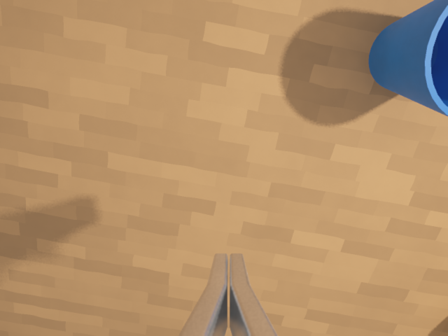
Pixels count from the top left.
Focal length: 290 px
* **Euclidean distance to the cup from fingertips:** 0.16m.
* **the spot at pixel (408, 318) left/right from fingers:** Right 0.20m.
* **left/right shift for the spot at pixel (42, 56):** Left 0.16m.
* **gap fingertips the spot at pixel (190, 104):** 0.17m.
